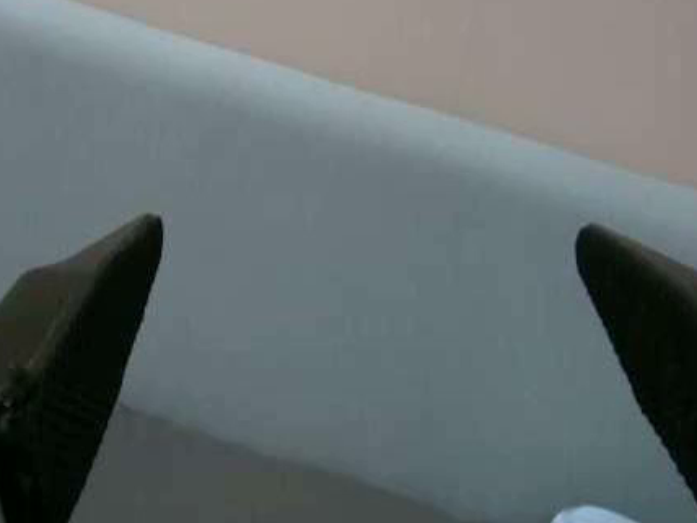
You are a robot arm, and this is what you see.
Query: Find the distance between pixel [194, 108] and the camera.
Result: 62.7 centimeters.
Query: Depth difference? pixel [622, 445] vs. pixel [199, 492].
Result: 12.0 centimeters.
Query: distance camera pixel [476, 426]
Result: 71.0 centimeters.
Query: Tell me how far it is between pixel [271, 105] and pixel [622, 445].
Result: 55.8 centimeters.
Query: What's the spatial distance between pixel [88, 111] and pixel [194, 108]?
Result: 13.4 centimeters.
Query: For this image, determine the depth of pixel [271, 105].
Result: 62.9 centimeters.
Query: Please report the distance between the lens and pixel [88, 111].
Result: 63.1 centimeters.
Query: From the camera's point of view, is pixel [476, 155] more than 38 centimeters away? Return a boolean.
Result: True
